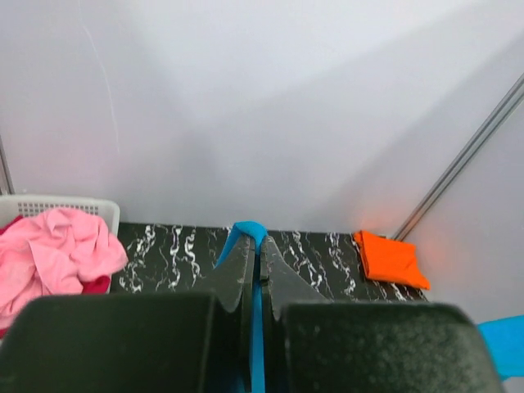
Q1. What's the sideways correction so the jaws line up with the turquoise cloth at (250, 228)?
A1. 4 millimeters to the left.

Q2. What's the depth to the turquoise cloth at (250, 228)?
A2. 149 millimeters.

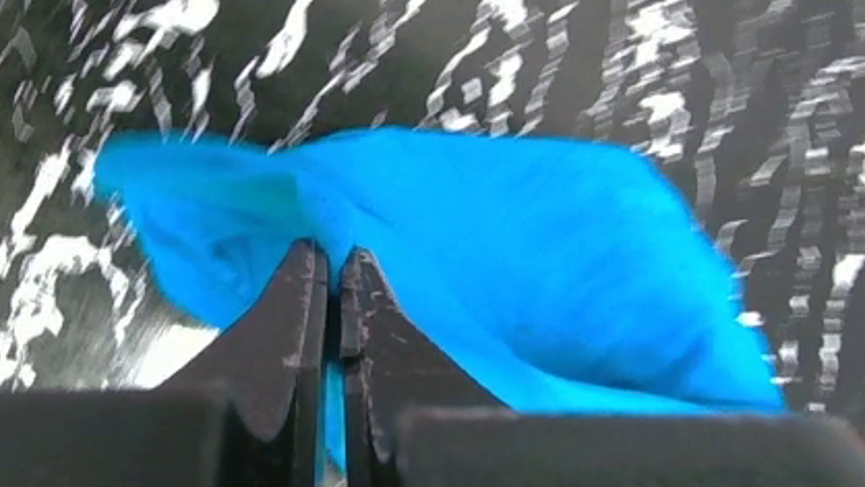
Q3. What's the sideways correction so the jaws line up with the cloth at (601, 334)?
A3. 118 millimeters to the right.

Q4. What's the depth to the cloth at (601, 334)?
A4. 372 millimeters.

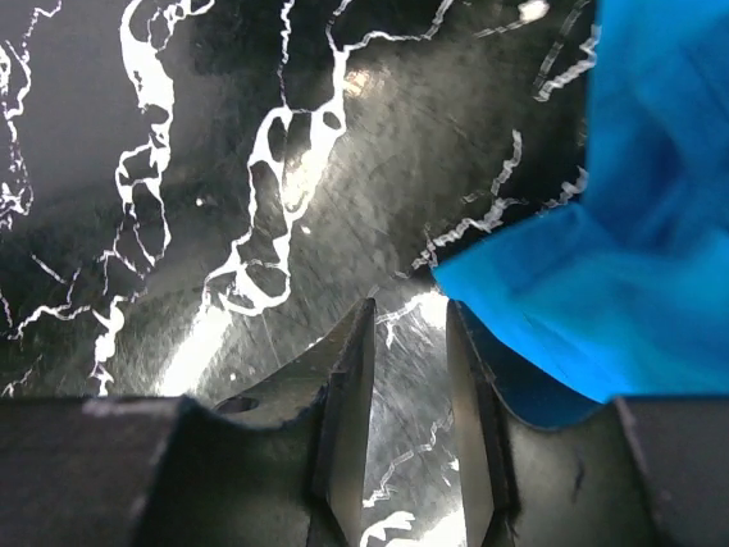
Q5. What's the sideways correction so the jaws line up with the turquoise cloth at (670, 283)?
A5. 63 millimeters to the right.

Q6. What's the depth to the turquoise cloth?
A6. 119 millimeters.

